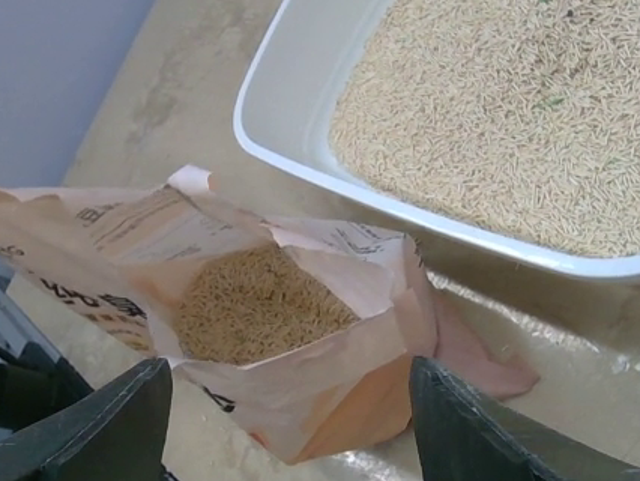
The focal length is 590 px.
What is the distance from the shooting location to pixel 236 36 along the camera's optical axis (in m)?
0.66

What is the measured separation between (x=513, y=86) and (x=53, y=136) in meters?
0.64

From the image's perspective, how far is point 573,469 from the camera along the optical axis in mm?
76

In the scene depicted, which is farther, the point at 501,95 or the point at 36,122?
the point at 36,122

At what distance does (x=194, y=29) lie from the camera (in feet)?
2.37

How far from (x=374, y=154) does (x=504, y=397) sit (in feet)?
0.69

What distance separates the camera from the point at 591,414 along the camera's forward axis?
0.31 meters

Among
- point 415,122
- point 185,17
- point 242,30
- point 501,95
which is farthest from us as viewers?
point 185,17

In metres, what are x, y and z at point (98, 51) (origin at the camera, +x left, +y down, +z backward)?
(0.307, -0.260, -0.826)

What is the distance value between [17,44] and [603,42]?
0.69 meters

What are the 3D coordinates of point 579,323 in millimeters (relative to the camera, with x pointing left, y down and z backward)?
(-143, 46, -328)

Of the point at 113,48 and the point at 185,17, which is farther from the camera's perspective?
the point at 113,48

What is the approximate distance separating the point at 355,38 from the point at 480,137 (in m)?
0.17

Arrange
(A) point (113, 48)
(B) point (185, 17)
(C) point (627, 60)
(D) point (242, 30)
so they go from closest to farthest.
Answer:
(C) point (627, 60), (D) point (242, 30), (B) point (185, 17), (A) point (113, 48)

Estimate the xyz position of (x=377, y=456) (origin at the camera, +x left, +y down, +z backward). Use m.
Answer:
(-0.037, 0.137, -0.367)

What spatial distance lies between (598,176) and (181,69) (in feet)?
1.67

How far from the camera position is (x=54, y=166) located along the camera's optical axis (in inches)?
32.35

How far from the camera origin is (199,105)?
65.2 centimetres

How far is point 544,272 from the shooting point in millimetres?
352

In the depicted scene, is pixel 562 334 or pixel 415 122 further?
pixel 415 122

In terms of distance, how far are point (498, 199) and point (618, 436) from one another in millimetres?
155

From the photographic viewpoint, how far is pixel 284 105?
48.5 centimetres

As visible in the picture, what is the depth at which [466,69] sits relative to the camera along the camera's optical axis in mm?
434
